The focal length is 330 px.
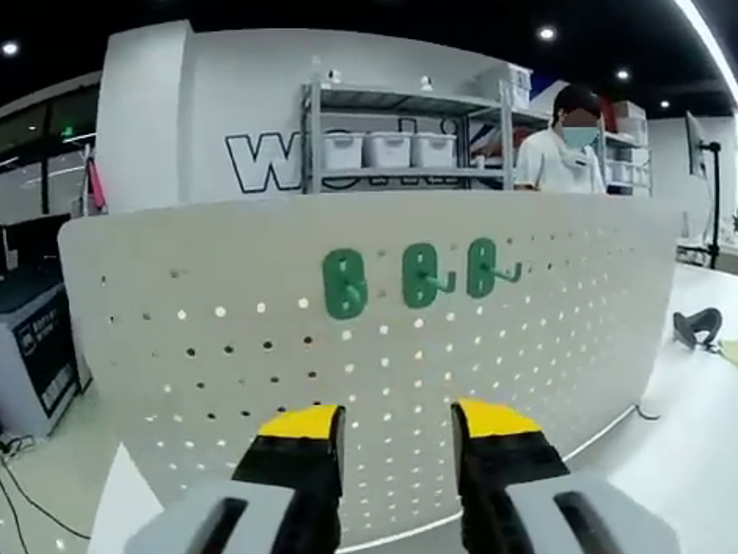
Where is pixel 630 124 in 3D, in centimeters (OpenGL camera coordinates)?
(361.2, 204.5, -316.7)

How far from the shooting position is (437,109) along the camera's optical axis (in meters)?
2.45

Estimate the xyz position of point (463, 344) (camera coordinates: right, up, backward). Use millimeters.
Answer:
(73, -54, -249)

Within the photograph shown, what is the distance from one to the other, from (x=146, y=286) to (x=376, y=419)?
188 mm

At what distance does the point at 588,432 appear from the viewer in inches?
14.77

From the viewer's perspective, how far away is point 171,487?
0.21 metres

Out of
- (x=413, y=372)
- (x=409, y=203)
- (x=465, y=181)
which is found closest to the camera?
(x=409, y=203)

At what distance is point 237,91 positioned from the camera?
2.17m

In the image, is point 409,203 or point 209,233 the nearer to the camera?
point 209,233

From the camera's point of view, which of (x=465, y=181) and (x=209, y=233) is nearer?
(x=209, y=233)

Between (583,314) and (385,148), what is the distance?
1991mm

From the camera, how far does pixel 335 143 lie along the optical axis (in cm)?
198.2

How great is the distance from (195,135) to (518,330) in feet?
8.68

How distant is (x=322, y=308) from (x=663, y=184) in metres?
5.58

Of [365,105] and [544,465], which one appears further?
[365,105]

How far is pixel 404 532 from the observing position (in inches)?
12.05

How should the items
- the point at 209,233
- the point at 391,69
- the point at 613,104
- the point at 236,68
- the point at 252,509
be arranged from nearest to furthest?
the point at 252,509 → the point at 209,233 → the point at 236,68 → the point at 391,69 → the point at 613,104

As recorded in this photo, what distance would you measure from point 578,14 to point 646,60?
4.727 ft

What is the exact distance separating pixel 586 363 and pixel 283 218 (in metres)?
0.36

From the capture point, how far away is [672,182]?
3.21m

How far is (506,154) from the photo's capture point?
228.3 cm

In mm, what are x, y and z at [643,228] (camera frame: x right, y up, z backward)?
(339, 53, -306)

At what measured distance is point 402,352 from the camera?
0.23 meters
